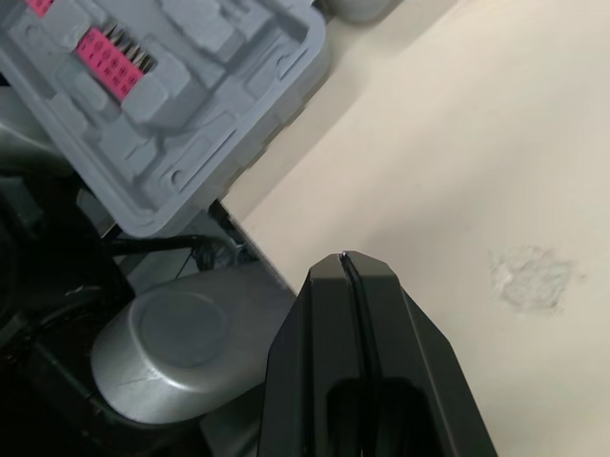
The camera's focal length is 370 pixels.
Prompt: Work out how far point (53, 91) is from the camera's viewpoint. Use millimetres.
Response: 198

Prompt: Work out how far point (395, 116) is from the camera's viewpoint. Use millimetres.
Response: 152

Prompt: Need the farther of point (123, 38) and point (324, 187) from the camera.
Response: point (123, 38)

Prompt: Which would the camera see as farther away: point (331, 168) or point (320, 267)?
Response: point (331, 168)

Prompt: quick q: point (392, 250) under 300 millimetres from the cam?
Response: yes

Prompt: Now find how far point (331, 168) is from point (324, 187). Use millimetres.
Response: 8

